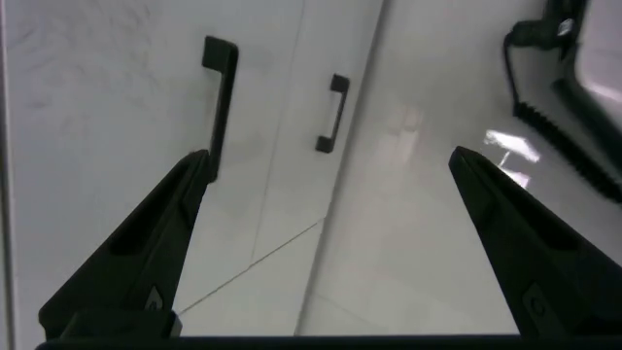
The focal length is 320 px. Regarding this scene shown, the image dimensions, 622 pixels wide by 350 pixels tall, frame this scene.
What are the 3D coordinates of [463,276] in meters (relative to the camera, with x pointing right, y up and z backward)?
(0.256, -0.162, -0.531)

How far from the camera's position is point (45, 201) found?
14.2 centimetres

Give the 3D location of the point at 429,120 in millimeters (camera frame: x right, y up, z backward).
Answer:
(195, 100, -521)

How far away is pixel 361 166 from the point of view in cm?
59.1

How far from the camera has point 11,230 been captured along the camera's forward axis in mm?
135

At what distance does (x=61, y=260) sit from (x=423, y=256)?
0.526 meters

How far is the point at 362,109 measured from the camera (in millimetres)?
586

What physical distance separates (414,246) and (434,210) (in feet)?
0.251

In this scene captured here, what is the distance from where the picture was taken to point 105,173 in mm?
160

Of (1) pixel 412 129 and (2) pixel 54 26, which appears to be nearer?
(2) pixel 54 26

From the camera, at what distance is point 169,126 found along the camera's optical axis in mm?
194

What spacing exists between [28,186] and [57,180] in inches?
0.41

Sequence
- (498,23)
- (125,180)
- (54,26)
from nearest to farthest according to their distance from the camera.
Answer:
(54,26) → (125,180) → (498,23)

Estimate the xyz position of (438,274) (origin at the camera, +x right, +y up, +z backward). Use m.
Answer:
(0.223, -0.165, -0.551)

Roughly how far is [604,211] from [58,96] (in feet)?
1.910

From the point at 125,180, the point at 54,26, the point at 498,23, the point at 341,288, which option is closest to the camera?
the point at 54,26

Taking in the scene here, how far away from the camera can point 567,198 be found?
1.436 ft

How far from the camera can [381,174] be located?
0.575 metres

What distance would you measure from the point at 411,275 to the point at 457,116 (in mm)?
291

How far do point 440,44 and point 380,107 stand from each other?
136 millimetres

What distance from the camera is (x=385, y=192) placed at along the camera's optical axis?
22.72 inches

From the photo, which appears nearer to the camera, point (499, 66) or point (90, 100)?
point (90, 100)

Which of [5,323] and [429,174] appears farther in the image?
[429,174]
